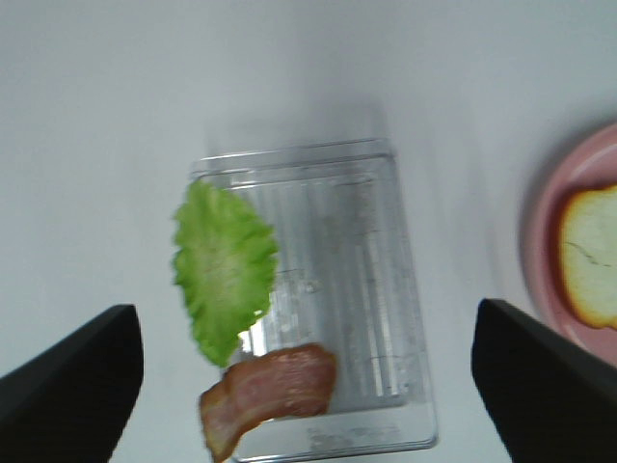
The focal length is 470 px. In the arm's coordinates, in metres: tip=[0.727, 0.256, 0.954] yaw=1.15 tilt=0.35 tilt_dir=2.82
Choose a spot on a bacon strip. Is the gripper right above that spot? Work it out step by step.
Bacon strip: at (287, 381)
Spot straight below the gripper: (311, 249)
Gap right in the picture: about -0.014 m
Gap up in the picture: about -0.088 m
Picture right, in the arm's axes = (cos(yaw), sin(yaw)) = (cos(1.15), sin(1.15)) = (0.408, 0.913)
Picture up, in the arm's axes = (-sin(yaw), cos(yaw)) = (-0.913, 0.408)
Move = gap right * picture right + gap up * picture up = -0.014 * (0.408, 0.913) + (-0.088) * (-0.913, 0.408) = (0.075, -0.049) m
Goal = tip + move = (0.727, 0.256) + (0.075, -0.049) = (0.802, 0.207) m
Length of the move = sqrt(0.075^2 + (-0.049)^2) = 0.090 m
Lined up (within 0.02 m)? 0.090 >= 0.02, so no
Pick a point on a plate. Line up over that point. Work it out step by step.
Plate: at (590, 168)
Spot straight below the gripper: (311, 249)
Gap right in the picture: about 0.200 m
Gap up in the picture: about 0.062 m
Picture right, in the arm's axes = (cos(yaw), sin(yaw)) = (cos(1.15), sin(1.15)) = (0.408, 0.913)
Picture up, in the arm's axes = (-sin(yaw), cos(yaw)) = (-0.913, 0.408)
Move = gap right * picture right + gap up * picture up = 0.200 * (0.408, 0.913) + 0.062 * (-0.913, 0.408) = (0.025, 0.208) m
Goal = tip + move = (0.727, 0.256) + (0.025, 0.208) = (0.752, 0.464) m
Length of the move = sqrt(0.025^2 + 0.208^2) = 0.209 m
Lined up to begin with (within 0.02 m)? 0.209 >= 0.02, so no
